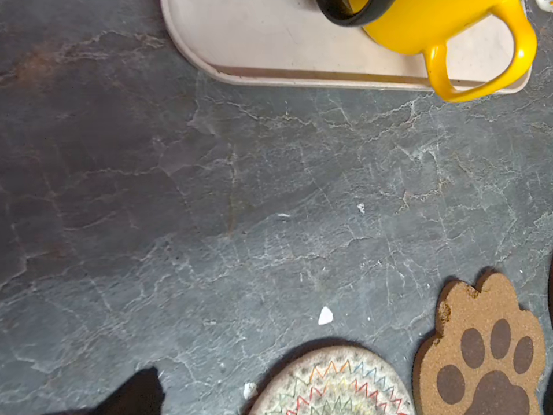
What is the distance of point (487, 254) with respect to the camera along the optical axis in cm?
26.0

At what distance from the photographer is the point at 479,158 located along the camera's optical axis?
263 millimetres

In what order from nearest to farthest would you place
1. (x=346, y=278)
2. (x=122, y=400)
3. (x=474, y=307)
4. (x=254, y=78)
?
1. (x=122, y=400)
2. (x=254, y=78)
3. (x=346, y=278)
4. (x=474, y=307)

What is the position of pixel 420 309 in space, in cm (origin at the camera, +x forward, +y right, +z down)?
(23.7, 9.0, 5.9)

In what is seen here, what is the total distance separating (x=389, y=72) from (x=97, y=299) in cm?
19.1

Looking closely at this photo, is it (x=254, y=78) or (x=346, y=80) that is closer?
(x=254, y=78)

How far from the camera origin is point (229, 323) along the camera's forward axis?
20.0cm

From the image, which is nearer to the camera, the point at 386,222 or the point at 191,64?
the point at 191,64

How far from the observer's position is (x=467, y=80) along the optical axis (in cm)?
25.9

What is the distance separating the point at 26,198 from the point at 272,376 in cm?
12.9

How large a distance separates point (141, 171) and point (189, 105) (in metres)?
0.04

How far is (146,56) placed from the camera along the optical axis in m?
0.19

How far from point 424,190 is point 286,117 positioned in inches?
4.02

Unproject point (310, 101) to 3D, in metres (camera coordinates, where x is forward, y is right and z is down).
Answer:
(0.220, 0.020, -0.057)

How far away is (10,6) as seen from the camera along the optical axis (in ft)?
0.58

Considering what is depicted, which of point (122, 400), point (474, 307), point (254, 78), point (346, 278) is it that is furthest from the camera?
point (474, 307)

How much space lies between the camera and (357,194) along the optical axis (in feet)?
0.74

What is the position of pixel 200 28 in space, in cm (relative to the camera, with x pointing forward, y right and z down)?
(19.9, -3.6, -8.4)

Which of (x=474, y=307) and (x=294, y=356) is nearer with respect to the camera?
(x=294, y=356)

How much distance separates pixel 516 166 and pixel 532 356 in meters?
0.13

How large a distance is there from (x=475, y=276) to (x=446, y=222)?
4.2cm

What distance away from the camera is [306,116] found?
21.9cm

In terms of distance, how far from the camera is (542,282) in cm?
27.8
